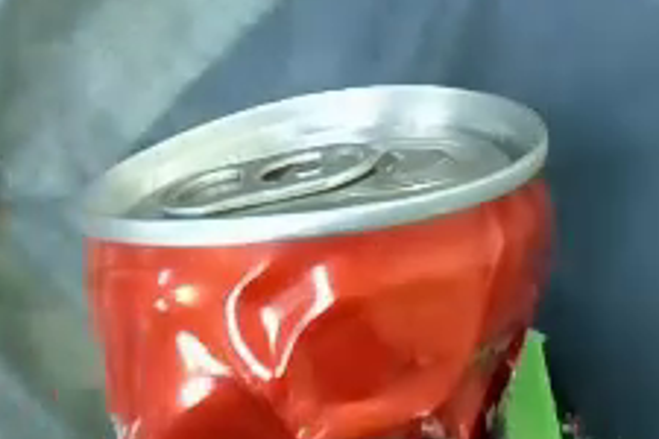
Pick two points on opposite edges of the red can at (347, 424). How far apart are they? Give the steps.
Real size ≈ 4.4 cm
Edges: (122, 435), (493, 417)
Apparent size = sqrt((493 - 122)^2 + (435 - 417)^2) = 371 px
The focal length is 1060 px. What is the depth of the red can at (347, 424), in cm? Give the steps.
Distance from the camera = focal length * real size / apparent size = 1060 * 4.4 / 371 = 12.6 cm
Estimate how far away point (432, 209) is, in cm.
11.8
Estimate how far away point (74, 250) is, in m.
0.30
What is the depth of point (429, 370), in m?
0.12
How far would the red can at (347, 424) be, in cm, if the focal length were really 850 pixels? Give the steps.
Distance from the camera = focal length * real size / apparent size = 850 * 4.4 / 371 = 10.1 cm
